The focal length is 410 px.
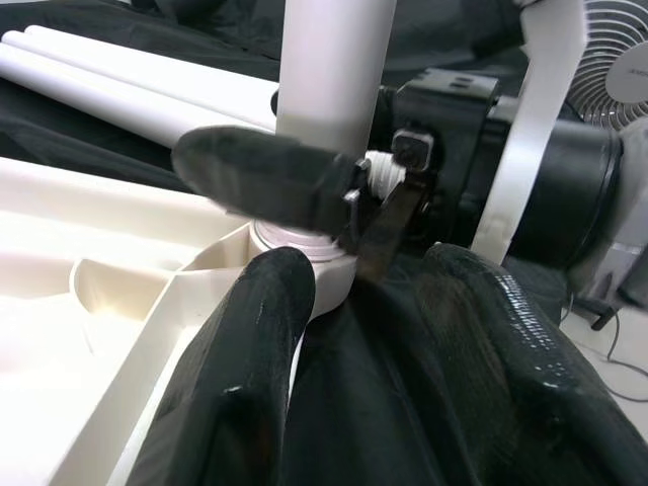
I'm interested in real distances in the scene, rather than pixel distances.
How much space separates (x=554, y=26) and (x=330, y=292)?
128mm

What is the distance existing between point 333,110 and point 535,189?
0.068 meters

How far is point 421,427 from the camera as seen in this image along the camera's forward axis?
0.520ft

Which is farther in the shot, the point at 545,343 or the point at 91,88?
the point at 91,88

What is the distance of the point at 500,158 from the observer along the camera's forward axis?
0.367 ft

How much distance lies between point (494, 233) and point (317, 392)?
0.093 metres

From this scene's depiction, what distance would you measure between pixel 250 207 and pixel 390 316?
0.101 meters

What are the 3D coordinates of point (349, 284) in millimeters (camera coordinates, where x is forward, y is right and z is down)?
(195, 9, 19)

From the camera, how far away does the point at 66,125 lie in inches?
11.29

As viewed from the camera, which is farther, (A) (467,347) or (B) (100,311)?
(B) (100,311)

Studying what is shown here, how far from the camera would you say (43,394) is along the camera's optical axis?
14.5 cm

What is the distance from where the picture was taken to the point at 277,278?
82 millimetres

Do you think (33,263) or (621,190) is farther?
(33,263)

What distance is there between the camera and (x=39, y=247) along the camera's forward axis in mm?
191

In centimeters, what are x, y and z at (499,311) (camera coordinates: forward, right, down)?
(6.6, 2.7, 1.1)

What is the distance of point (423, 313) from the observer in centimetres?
10.0

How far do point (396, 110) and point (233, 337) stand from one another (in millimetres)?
88

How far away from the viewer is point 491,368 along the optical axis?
0.203 ft

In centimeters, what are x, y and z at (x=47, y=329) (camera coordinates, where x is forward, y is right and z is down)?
(15.8, -11.0, 3.3)

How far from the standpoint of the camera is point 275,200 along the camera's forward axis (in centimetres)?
12.5

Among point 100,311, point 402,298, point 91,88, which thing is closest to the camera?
point 100,311

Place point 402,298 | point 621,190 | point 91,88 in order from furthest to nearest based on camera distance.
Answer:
1. point 91,88
2. point 402,298
3. point 621,190

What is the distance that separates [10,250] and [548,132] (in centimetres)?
21.3
